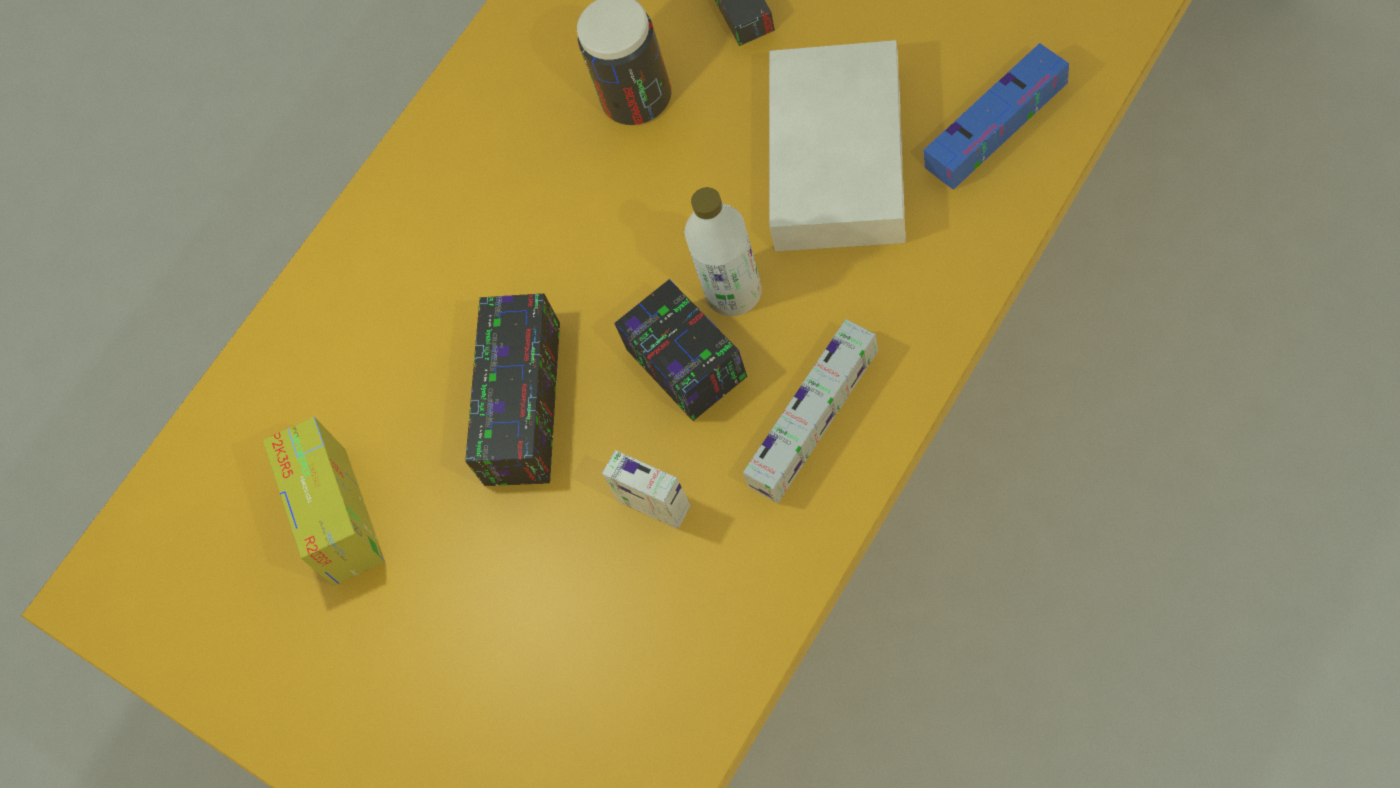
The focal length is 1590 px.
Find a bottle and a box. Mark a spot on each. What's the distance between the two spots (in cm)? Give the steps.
Bottle: at (722, 254), depth: about 162.7 cm
Box: at (646, 489), depth: about 159.0 cm
Gap across the image: about 25.1 cm
Depth gap = 162.7 - 159.0 = 3.7 cm
Distance = sqrt(gap across the image^2 + depth gap^2) = sqrt(25.1^2 + 3.7^2) = 25.4 cm
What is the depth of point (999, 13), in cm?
185.8
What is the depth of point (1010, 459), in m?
2.281
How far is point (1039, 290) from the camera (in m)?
2.384
